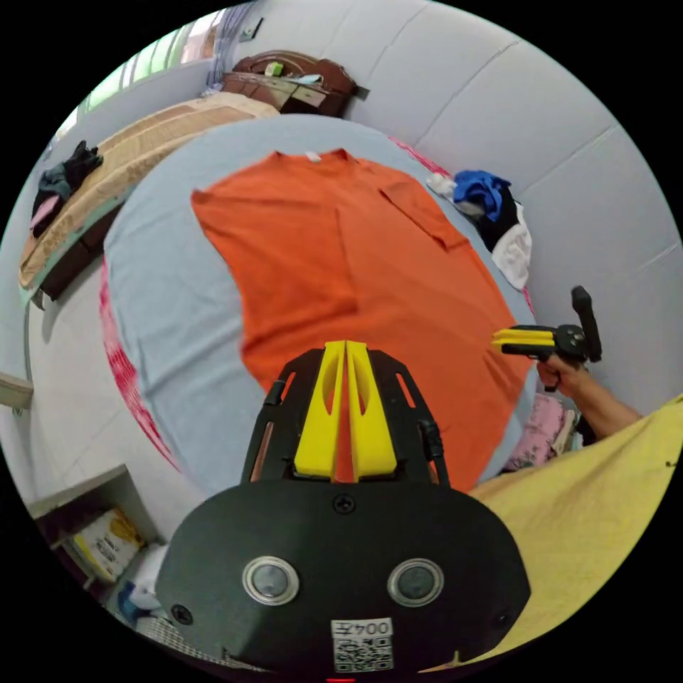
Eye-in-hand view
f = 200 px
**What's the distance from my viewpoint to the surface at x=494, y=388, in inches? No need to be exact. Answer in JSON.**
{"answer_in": 15}

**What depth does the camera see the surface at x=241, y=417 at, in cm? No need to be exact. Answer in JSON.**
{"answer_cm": 22}

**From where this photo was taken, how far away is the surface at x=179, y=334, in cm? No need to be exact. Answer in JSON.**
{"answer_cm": 21}

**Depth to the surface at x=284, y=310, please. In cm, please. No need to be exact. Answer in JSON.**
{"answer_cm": 26}

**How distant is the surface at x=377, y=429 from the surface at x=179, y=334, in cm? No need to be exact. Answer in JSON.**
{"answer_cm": 27}

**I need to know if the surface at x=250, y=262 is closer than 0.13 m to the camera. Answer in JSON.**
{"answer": false}

